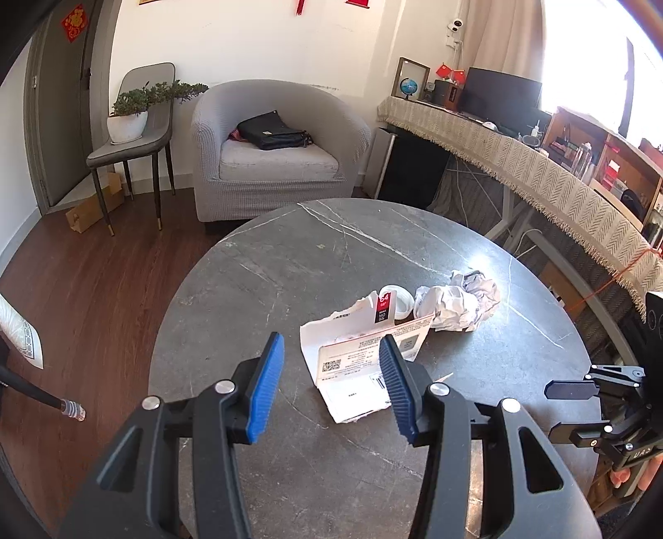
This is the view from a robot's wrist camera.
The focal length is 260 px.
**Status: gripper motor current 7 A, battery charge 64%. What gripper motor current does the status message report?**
The reported gripper motor current is 7 A.

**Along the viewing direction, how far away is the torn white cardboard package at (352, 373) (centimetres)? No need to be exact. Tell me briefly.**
15 centimeters or so.

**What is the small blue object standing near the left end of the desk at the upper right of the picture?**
It appears to be a small globe.

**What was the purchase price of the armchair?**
The photograph cannot show that.

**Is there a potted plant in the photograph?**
Yes, there is.

